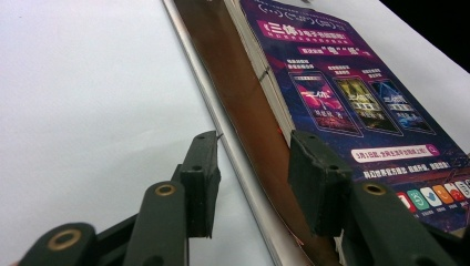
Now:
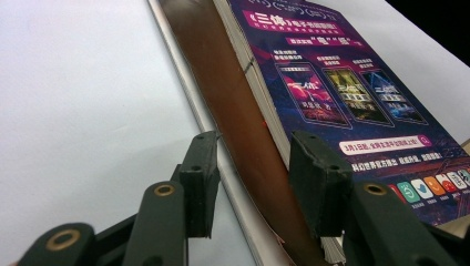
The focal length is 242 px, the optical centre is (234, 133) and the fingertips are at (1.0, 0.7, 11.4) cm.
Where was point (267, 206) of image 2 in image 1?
[285, 210]
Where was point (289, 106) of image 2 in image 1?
[303, 114]
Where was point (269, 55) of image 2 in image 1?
[283, 65]
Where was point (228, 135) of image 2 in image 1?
[247, 141]
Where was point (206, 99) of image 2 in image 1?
[226, 106]
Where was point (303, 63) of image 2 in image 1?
[315, 72]
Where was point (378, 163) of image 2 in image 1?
[388, 171]
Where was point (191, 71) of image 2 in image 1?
[211, 79]
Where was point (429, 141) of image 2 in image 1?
[437, 150]
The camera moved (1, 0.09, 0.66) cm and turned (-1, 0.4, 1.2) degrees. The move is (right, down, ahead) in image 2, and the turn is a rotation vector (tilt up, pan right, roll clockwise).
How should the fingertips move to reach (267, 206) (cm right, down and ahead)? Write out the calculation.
In image 1: (285, 210)
Lens distortion: small
With the camera's turn undone = (285, 210) rotated by (1, -0.4, -1.2) degrees = (285, 204)
Parallax in x = 285 − 267 = 18 px
Pixels from centre = 285 − 234 = 51 px
Depth = (focal length × move right − pixels from centre × move ahead) ÷ parallax = (242 × 1 − 51 × 0.66) ÷ 18 = (242 − 33.66) ÷ 18 = 208.34 ÷ 18 = 11.6 cm
Right of the camera = (x − centre x) × depth ÷ focal length = (267 − 234) × 11.6 ÷ 242 = 1.6 cm
Down from the camera = (y − centre y) × depth ÷ focal length = (206 − 133) × 11.6 ÷ 242 = 3.5 cm
From the fingertips = (right, down, depth) − fingertips = (1.6, 3.5, 11.6) − (1.0, 0.7, 11.4) = (0.6, 2.8, 0.2) cm
Between the fingers? no
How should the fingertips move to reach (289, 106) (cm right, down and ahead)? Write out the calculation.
In image 1: (303, 114)
Lens distortion: small
With the camera's turn undone = (303, 114) rotated by (1, -0.4, -1.2) degrees = (301, 108)
Parallax in x = 301 − 289 = 12 px
Pixels from centre = 301 − 234 = 67 px
Depth = (focal length × move right − pixels from centre × move ahead) ÷ parallax = (242 × 1 − 67 × 0.66) ÷ 12 = (242 − 44.22) ÷ 12 = 197.78 ÷ 12 = 16.5 cm
Right of the camera = (x − centre x) × depth ÷ focal length = (289 − 234) × 16.5 ÷ 242 = 3.8 cm
Down from the camera = (y − centre y) × depth ÷ focal length = (106 − 133) × 16.5 ÷ 242 = -1.8 cm
From the fingertips = (right, down, depth) − fingertips = (3.8, -1.8, 16.5) − (1.0, 0.7, 11.4) = (2.8, -2.5, 5.1) cm
Between the fingers? no
